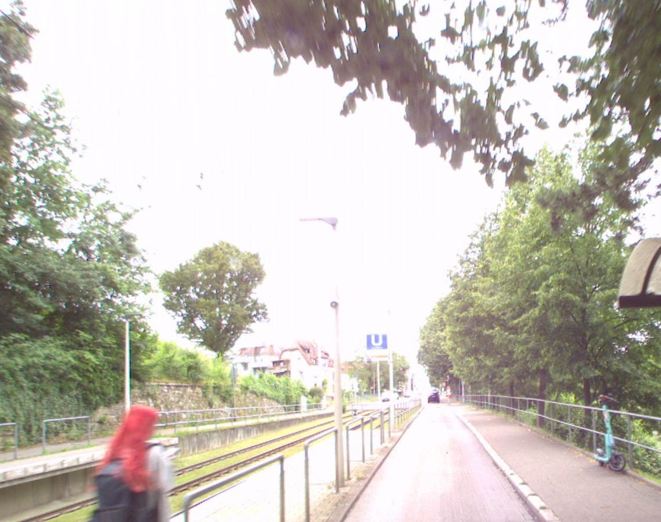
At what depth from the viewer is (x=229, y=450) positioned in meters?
24.2

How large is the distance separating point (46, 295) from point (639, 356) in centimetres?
2054

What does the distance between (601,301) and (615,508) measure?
698 cm

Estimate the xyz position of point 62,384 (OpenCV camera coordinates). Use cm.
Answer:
(-885, 425, 2049)

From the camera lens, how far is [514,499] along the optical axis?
281 inches

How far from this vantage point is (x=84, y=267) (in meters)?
22.6

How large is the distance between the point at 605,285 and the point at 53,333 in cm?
2207

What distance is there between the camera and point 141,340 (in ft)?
86.1

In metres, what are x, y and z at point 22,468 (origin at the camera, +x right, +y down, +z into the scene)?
(-6.69, 4.59, 13.15)

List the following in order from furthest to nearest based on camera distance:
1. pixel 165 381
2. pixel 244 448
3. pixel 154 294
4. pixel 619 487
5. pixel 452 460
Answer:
pixel 165 381
pixel 154 294
pixel 244 448
pixel 452 460
pixel 619 487

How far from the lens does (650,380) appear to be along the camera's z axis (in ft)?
37.4

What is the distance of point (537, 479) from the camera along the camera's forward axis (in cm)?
809

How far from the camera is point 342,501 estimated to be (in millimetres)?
7219

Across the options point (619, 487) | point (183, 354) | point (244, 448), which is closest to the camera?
point (619, 487)

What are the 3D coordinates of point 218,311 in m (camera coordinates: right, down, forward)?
(-8.36, 4.13, 46.52)

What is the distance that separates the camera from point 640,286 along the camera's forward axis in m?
5.45

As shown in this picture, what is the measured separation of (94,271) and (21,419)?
6.37 metres

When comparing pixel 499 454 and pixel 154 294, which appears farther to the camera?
pixel 154 294

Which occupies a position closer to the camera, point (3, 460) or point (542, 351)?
point (542, 351)

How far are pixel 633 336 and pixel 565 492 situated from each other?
987 cm

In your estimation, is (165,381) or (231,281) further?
(231,281)

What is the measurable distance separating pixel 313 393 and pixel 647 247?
57.9 m

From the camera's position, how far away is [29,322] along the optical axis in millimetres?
20298
